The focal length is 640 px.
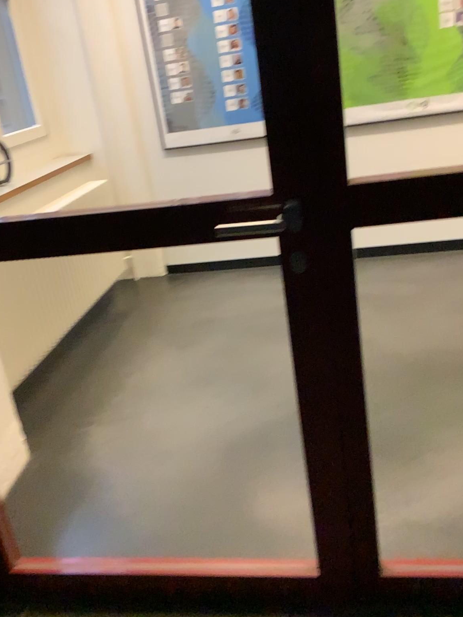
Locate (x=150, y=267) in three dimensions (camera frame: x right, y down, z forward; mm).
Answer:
(-561, -287, 4404)

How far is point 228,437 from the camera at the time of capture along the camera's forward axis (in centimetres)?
246

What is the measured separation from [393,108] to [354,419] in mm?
2688

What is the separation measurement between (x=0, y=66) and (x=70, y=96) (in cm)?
47

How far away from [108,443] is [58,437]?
249 millimetres

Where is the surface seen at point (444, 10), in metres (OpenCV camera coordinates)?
(1.16, -1.63, 3.41)

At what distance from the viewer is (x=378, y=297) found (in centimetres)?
351

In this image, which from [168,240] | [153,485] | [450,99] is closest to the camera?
[168,240]

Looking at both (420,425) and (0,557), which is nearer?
(0,557)

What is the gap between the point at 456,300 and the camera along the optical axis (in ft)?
11.0

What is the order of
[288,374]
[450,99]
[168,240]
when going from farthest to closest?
[450,99] > [288,374] > [168,240]

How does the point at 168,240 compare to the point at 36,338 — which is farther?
the point at 36,338

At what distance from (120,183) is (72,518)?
247cm

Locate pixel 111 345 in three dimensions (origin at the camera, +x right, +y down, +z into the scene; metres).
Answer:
(-0.64, 0.19, 3.40)

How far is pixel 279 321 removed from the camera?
134 inches

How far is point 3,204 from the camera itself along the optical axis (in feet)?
10.8

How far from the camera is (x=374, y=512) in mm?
1949

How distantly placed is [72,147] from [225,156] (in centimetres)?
98

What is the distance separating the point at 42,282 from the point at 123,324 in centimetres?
61

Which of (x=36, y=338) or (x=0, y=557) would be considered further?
(x=36, y=338)

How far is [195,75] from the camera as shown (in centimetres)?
376

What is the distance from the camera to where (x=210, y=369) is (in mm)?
3004

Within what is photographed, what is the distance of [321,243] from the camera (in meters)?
1.29
